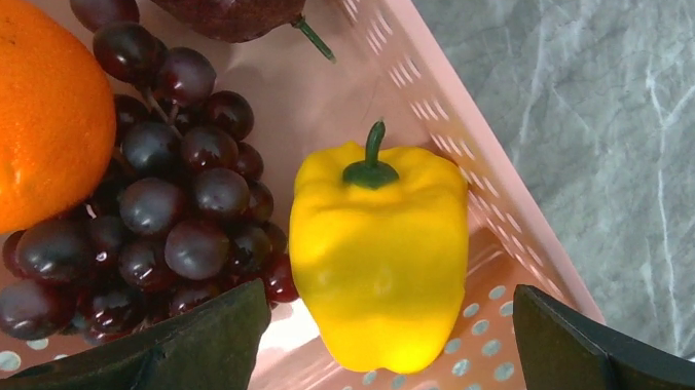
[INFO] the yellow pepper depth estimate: 15.3 cm
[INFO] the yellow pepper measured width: 6.4 cm
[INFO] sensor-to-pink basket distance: 12.5 cm
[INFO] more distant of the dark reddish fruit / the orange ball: The dark reddish fruit
